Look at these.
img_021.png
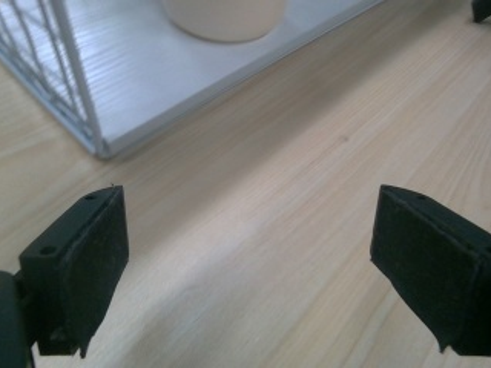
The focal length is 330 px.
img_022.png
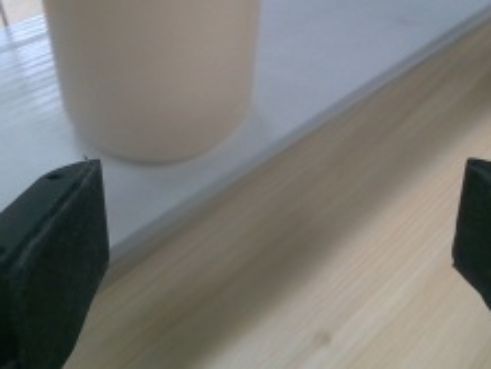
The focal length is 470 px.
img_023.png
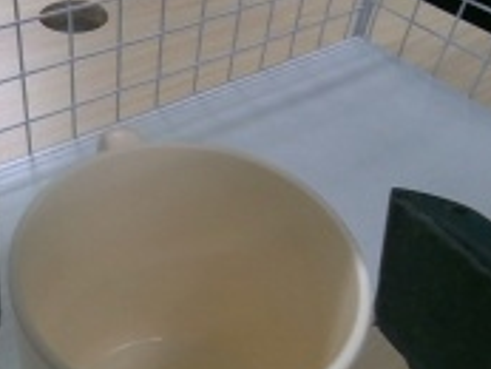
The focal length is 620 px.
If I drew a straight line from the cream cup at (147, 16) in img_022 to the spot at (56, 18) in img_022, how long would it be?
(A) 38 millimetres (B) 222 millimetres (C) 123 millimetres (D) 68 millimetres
(A) 38 millimetres
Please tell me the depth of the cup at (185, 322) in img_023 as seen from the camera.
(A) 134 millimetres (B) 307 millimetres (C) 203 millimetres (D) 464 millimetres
(C) 203 millimetres
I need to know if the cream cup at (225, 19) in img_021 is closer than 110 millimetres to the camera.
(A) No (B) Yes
(A) No
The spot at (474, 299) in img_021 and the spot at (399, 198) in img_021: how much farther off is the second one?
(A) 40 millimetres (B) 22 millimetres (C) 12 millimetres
(B) 22 millimetres
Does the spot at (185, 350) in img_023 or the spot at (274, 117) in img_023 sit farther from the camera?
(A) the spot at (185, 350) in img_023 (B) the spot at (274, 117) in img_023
(B) the spot at (274, 117) in img_023
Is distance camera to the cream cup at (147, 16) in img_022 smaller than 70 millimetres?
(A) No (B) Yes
(A) No
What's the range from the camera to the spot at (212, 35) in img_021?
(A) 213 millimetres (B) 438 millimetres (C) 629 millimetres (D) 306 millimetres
(A) 213 millimetres
